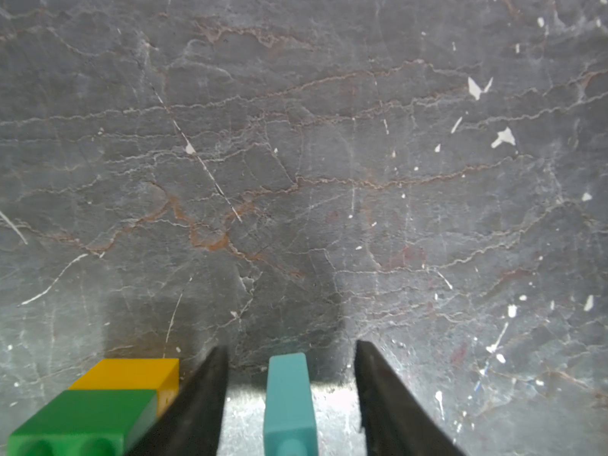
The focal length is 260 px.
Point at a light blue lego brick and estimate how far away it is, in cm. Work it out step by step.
Position in the image: (288, 398)
Endpoints: (265, 407), (313, 404)
Size in the image = √((313 - 265)² + (407 - 404)²) = 48 px
True size ≈ 1.5 cm
Depth = focal length × true size / size in the image = 260 × 1.5 / 48 = 8.1 cm
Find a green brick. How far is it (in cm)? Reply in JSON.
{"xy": [85, 422], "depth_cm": 7.3}
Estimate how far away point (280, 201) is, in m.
0.110
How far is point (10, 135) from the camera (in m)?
0.106
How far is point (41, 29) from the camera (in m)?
0.106
